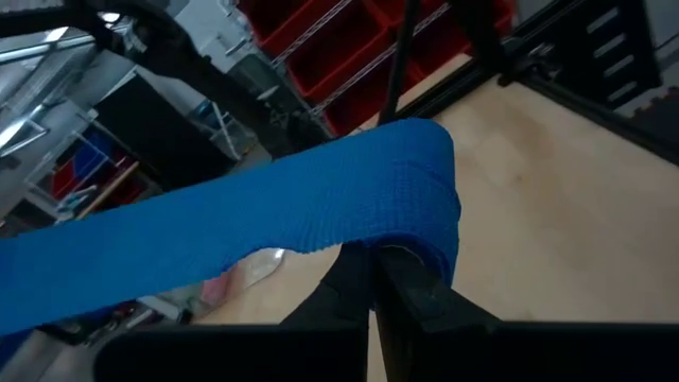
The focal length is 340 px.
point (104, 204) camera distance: 3.31 metres
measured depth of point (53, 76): 4.41 metres
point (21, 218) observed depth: 4.58 metres
